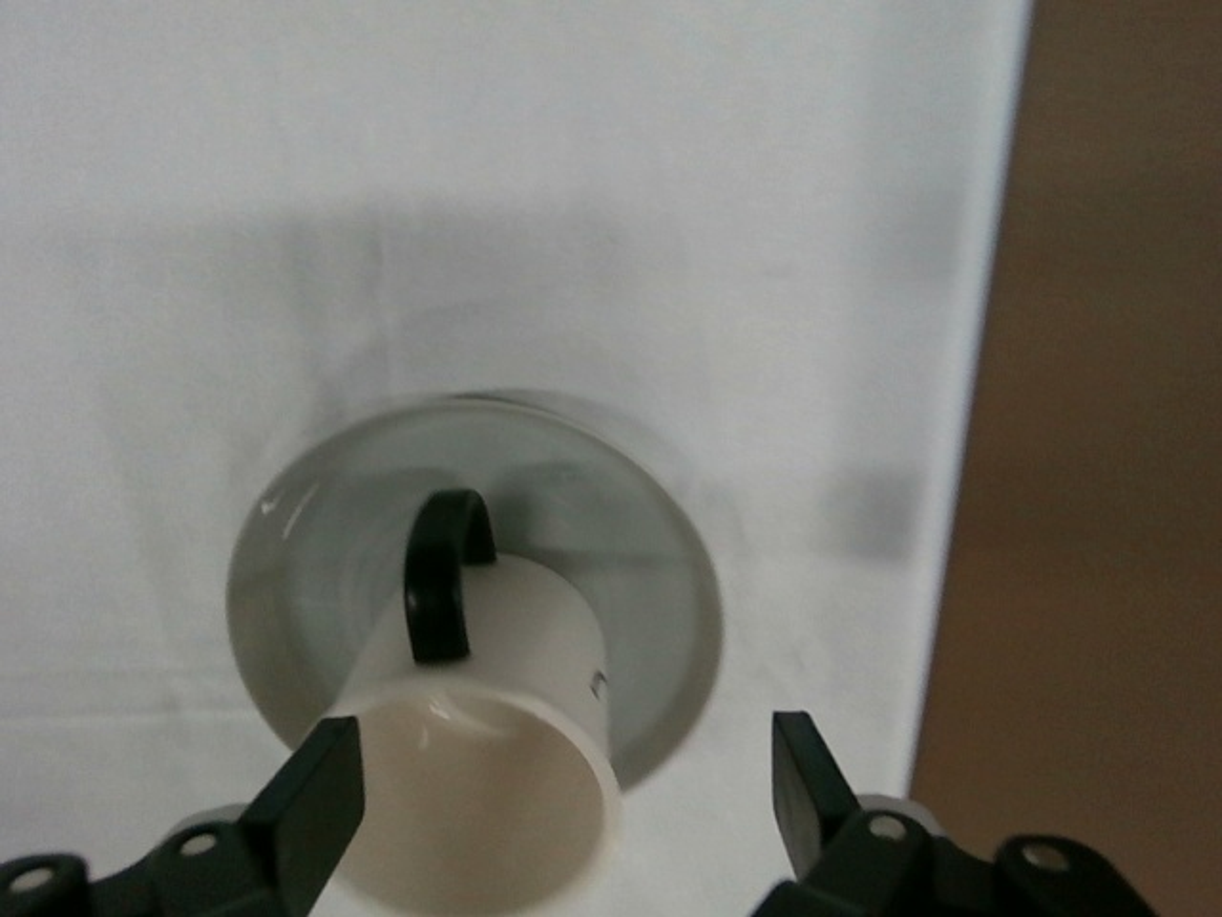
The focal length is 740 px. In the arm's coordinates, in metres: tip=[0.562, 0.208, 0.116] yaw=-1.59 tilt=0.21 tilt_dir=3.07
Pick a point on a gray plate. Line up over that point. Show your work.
Gray plate: pixel (659, 575)
Going straight down, the gripper lands at: (585, 534)
Gap right in the picture ≈ 0.026 m
Gap up in the picture ≈ -0.016 m
Picture right, in the arm's axes = (cos(yaw), sin(yaw)) = (cos(-1.59), sin(-1.59)) = (-0.019, -1.000)
Picture up, in the arm's axes = (-sin(yaw), cos(yaw)) = (1.000, -0.019)
Move = gap right × picture right + gap up × picture up = 0.026 × (-0.019, -1.000) + (-0.016) × (1.000, -0.019) = (-0.016, -0.026) m
New position = tip + move = (0.562, 0.208) + (-0.016, -0.026) = (0.546, 0.182) m
Distance to move = √((-0.016)² + (-0.026)²) = 0.031 m
Already lined up (within 0.02 m)? 0.031 ≥ 0.02, so no
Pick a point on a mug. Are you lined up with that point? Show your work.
Mug: pixel (506, 755)
Going straight down, the gripper lands at: (585, 534)
Gap right in the picture ≈ -0.029 m
Gap up in the picture ≈ -0.076 m
Picture right, in the arm's axes = (cos(yaw), sin(yaw)) = (cos(-1.59), sin(-1.59)) = (-0.019, -1.000)
Picture up, in the arm's axes = (-sin(yaw), cos(yaw)) = (1.000, -0.019)
Move = gap right × picture right + gap up × picture up = -0.029 × (-0.019, -1.000) + (-0.076) × (1.000, -0.019) = (-0.075, 0.030) m
New position = tip + move = (0.562, 0.208) + (-0.075, 0.030) = (0.487, 0.238) m
Distance to move = √((-0.075)² + 0.030²) = 0.081 m
Lined up (within 0.02 m)? 0.081 ≥ 0.02, so no
